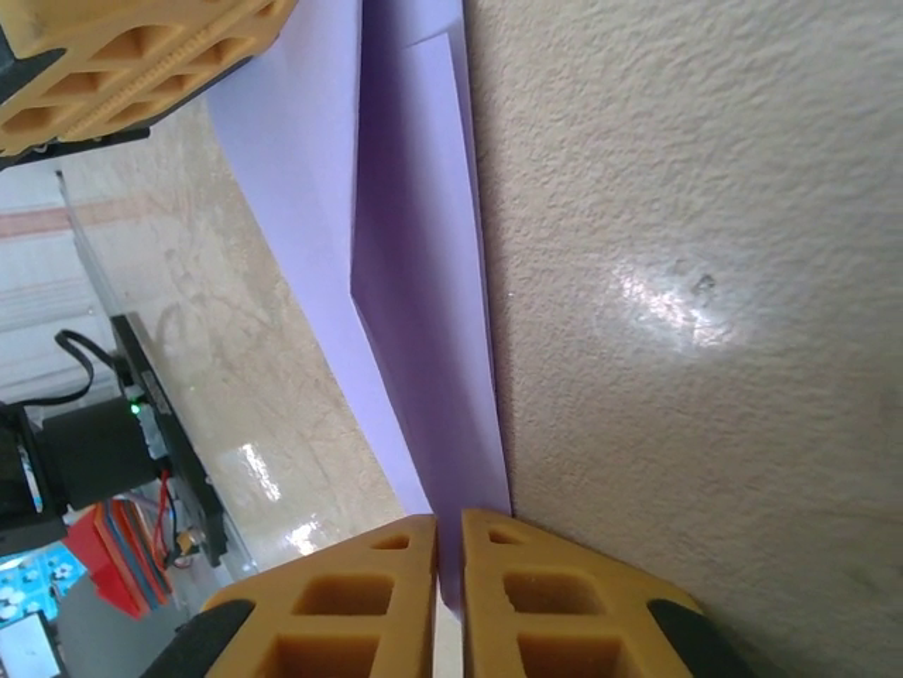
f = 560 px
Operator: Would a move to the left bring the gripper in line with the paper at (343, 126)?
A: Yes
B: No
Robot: A
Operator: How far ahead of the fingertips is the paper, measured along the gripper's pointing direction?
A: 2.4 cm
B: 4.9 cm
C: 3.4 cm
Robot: A
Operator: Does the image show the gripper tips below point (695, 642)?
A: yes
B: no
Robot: B
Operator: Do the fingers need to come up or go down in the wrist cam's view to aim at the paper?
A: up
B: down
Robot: A
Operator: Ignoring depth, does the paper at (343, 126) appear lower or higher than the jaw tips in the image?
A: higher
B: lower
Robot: A
